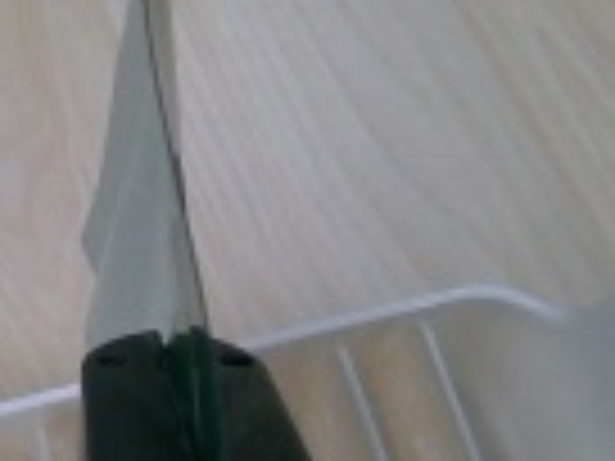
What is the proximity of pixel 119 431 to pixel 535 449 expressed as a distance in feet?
0.756

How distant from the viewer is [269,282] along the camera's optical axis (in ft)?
1.059

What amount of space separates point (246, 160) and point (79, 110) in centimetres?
6.0

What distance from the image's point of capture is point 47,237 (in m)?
0.317

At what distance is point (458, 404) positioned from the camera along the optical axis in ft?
0.997

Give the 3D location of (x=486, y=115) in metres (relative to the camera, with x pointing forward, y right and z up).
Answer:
(0.356, 0.056, 0.037)

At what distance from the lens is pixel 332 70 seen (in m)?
0.355

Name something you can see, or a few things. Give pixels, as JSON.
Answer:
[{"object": "pouch", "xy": [146, 183]}]

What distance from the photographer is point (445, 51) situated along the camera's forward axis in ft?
1.192

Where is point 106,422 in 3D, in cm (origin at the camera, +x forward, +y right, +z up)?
(9.0, -1.9, -1.8)

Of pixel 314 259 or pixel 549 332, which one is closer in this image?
pixel 549 332

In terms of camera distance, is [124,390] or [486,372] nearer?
[124,390]

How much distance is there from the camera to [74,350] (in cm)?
30.4

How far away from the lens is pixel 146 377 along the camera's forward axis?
0.108 m

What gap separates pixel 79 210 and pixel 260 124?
0.068 metres

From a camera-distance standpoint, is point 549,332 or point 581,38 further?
point 581,38

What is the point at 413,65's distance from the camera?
0.360 meters

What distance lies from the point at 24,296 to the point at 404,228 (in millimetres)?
125
